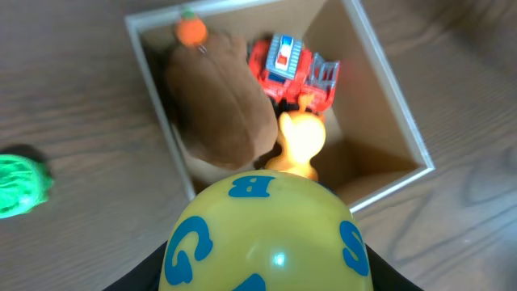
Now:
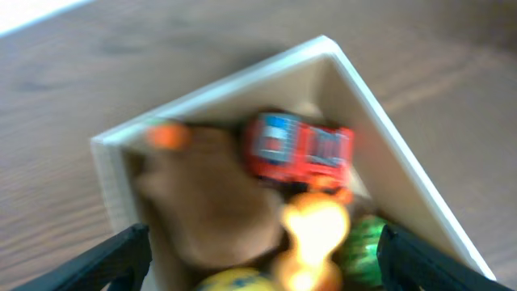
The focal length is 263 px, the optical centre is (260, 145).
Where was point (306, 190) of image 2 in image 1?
[298, 108]
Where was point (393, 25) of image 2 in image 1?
out of view
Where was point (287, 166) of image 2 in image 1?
[288, 83]
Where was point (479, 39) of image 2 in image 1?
[433, 15]
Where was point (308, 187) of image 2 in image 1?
[300, 105]
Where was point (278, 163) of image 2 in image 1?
[281, 79]
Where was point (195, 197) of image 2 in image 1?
[217, 90]
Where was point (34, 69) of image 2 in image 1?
out of view
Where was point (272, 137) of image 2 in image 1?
[281, 54]
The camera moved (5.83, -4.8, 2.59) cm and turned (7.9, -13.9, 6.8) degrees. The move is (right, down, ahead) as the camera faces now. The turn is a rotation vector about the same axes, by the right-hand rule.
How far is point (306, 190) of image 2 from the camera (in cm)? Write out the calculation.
Match in image 1: (298, 108)
Lens distortion: small
Without the rotation = (298, 108) rotated by (-7.9, 13.9, -6.8) degrees = (363, 135)
Disparity in x = 363 - 306 = 57 px
Pixels from centre = 363 - 260 = 103 px
Depth = (focal length * move right - pixels from centre * move ahead) / disparity = (263 * 5.83 - 103 * 2.59) / 57 = (1533.29 - 266.77) / 57 = 1266.52 / 57 = 22.2 cm
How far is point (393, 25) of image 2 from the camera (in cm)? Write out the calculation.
Match in image 1: out of view, so can't triangulate
Depth by eye ≈ 32.4 cm
